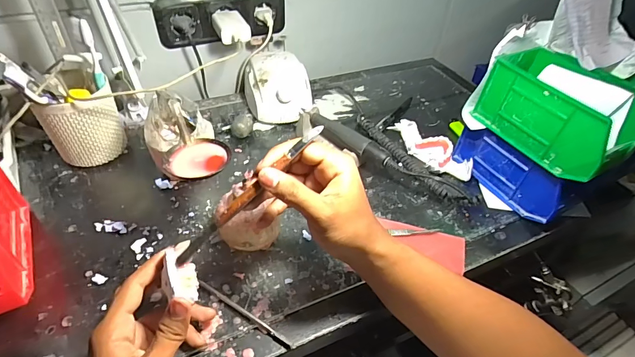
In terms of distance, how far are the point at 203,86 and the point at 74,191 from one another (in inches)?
11.10

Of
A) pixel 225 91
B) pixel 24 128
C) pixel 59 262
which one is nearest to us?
pixel 59 262

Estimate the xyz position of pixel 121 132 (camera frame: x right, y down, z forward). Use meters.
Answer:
(-0.286, -0.068, 0.537)

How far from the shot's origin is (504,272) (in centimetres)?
57.5

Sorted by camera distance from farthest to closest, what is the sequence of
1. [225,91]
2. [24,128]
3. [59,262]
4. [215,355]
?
[225,91]
[24,128]
[59,262]
[215,355]

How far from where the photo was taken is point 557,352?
34.9 centimetres

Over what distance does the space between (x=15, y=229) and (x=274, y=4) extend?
0.506 metres

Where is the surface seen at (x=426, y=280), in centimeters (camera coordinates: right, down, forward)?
(10.4, 9.8, 34.8)

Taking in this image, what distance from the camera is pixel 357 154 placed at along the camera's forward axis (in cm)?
54.1

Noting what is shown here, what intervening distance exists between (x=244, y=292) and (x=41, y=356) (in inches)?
7.61

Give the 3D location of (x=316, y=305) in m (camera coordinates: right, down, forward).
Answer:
(-0.001, 0.139, 0.397)

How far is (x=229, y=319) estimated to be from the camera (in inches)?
14.91

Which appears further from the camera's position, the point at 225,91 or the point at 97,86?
the point at 225,91

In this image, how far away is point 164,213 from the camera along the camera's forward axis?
473 millimetres

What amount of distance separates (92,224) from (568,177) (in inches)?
22.51

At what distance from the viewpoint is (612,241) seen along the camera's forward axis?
616 mm

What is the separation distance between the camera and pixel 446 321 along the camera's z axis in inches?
13.74

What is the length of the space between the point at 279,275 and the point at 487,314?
219 mm

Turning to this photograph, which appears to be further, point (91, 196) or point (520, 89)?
point (91, 196)

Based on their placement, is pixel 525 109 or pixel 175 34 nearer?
pixel 525 109

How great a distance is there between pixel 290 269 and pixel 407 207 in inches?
7.44

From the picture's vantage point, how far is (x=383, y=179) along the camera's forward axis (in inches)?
21.42

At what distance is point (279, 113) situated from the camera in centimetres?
60.7
